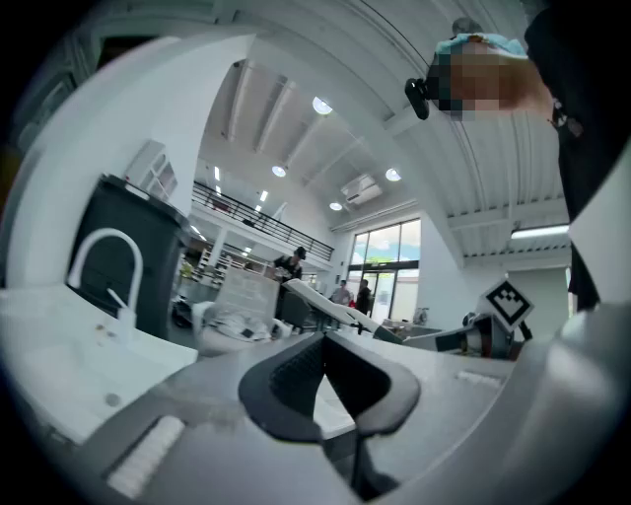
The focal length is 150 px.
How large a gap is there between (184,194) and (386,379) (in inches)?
135.78

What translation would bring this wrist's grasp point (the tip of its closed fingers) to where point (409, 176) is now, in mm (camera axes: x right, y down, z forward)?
(1000, -941, 1285)

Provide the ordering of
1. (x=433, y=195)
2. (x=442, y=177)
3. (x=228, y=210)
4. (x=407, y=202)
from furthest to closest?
(x=228, y=210), (x=407, y=202), (x=433, y=195), (x=442, y=177)

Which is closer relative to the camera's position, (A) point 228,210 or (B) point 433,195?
(B) point 433,195

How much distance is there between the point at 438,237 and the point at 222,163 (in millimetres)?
6724

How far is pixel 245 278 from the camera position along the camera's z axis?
1.132m

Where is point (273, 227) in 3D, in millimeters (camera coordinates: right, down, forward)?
(-1707, -1060, 5402)

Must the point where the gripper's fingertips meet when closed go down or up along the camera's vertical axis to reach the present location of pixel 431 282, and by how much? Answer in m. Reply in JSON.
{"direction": "down", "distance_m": 0.590}

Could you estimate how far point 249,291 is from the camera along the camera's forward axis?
1.104m

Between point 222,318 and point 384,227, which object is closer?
point 222,318

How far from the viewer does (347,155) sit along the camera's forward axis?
394.2 cm

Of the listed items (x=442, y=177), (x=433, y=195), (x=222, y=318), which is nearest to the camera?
(x=222, y=318)

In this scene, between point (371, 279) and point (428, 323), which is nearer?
point (428, 323)

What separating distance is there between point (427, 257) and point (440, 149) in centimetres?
293.6

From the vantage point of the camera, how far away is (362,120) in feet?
3.382

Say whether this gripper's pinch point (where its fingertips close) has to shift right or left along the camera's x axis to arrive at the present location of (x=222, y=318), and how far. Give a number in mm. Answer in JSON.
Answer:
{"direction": "left", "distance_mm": 677}

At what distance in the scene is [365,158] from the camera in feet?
12.630

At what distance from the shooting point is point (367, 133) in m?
1.129

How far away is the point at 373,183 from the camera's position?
4.381 metres

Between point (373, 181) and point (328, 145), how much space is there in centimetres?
178.7

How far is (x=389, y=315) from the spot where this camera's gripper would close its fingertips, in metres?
4.327

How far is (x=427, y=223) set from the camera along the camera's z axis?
357.3cm

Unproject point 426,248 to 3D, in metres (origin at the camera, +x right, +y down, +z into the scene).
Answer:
(2.788, -0.195, 3.386)

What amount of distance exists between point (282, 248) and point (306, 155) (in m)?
3.376

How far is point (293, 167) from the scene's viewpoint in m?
4.815

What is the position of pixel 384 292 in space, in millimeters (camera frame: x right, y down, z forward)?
(1885, 1074, 4062)

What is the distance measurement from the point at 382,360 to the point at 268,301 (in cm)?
119.2
